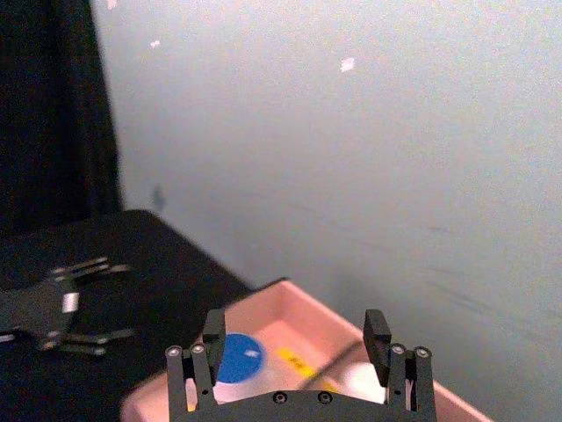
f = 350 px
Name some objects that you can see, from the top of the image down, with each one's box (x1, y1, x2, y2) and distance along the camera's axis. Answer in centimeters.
pink box: [121, 280, 491, 422], 38.3 cm
yellow object: [276, 347, 337, 392], 35.0 cm
white round object: [341, 362, 386, 404], 20.4 cm

